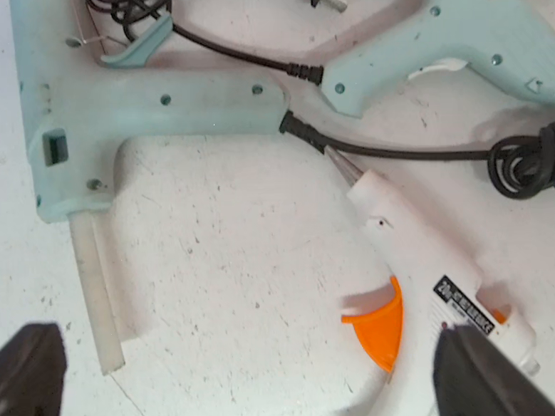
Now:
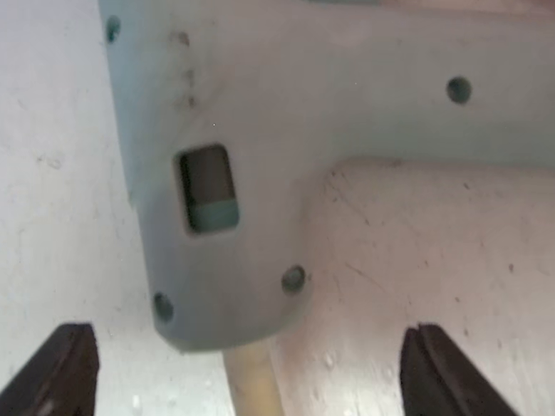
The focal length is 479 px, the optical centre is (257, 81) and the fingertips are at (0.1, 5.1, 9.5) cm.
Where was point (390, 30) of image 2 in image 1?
[138, 77]
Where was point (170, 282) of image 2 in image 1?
[40, 188]
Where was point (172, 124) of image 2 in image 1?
[40, 121]
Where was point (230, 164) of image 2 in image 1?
[66, 136]
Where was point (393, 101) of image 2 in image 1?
[138, 106]
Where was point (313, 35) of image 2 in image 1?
[106, 81]
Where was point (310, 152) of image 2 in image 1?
[103, 130]
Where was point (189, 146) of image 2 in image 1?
[48, 130]
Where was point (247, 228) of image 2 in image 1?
[71, 161]
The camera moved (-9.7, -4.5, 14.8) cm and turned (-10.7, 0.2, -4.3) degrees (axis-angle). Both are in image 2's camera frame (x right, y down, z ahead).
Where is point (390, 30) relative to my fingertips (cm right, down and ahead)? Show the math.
In image 1: (138, 77)
Lens distortion: small
With the camera's turn undone = (138, 77) rotated by (10.7, -0.2, 4.3) degrees = (138, -23)
Disparity in x = 138 - 390 = -252 px
Pixels from centre = 138 - 257 = -119 px
Depth = (focal length × move right - pixels from centre × move ahead) / disparity = (479 × (-9.7) - (-119) × 14.8) / (-252) = (-4646.3 - (-1761.2)) / (-252) = -2885.1 / (-252) = 11.4 cm
Right of the camera = (x - centre x) × depth / focal length = (390 - 257) × 11.4 / 479 = 3.2 cm
Down from the camera = (y - centre y) × depth / focal length = (30 - 81) × 11.4 / 479 = -1.2 cm
Offset = (right, down, depth) - fingertips = (3.2, -1.2, 11.4) - (0.1, 5.1, 9.5) = (3.1, -6.3, 1.9) cm
Would the fingertips close on that exact spot? no
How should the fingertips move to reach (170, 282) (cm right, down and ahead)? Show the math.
In image 1: (40, 188)
Lens distortion: small
With the camera's turn undone = (40, 188) rotated by (10.7, -0.2, 4.3) degrees = (38, 81)
Disparity in y = 81 - 282 = -201 px
Pixels from centre = 81 - 81 = 0 px
Depth = (focal length × move down - pixels from centre × move ahead) / disparity = (479 × (-4.5) - 0 × 14.8) / (-201) = (-2155.5 - 0) / (-201) = -2155.5 / (-201) = 10.7 cm
Right of the camera ≈ -1.9 cm
Down from the camera ≈ 4.2 cm
Offset = (right, down, depth) - fingertips = (-1.9, 4.2, 10.7) - (0.1, 5.1, 9.5) = (-2.0, -0.9, 1.2) cm
Would the fingertips close on that exact spot? maybe
